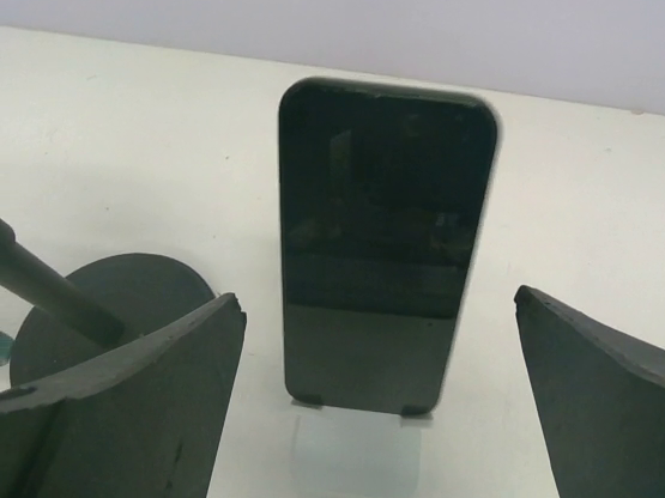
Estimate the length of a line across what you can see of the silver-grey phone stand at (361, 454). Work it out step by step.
Real size: about 6.7 cm
Edge pixels: (292, 450), (419, 458)
Size in the image = sqrt((419 - 292)^2 + (458 - 450)^2) = 127 px
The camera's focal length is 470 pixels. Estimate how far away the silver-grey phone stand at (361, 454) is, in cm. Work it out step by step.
Depth = focal length * real size / size in the image = 470 * 6.7 / 127 = 24.8 cm
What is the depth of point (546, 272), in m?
0.308
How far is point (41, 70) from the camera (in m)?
0.387
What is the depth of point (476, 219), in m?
0.162
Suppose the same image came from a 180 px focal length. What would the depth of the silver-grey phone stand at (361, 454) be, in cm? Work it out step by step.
Depth = focal length * real size / size in the image = 180 * 6.7 / 127 = 9.5 cm
